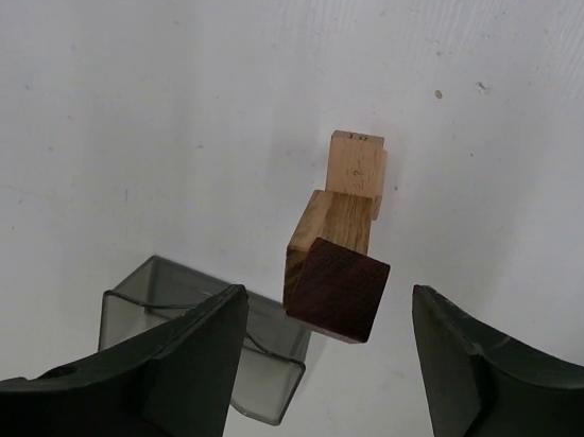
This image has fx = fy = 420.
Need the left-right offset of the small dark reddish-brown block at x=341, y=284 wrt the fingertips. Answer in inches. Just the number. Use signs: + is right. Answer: 0.2
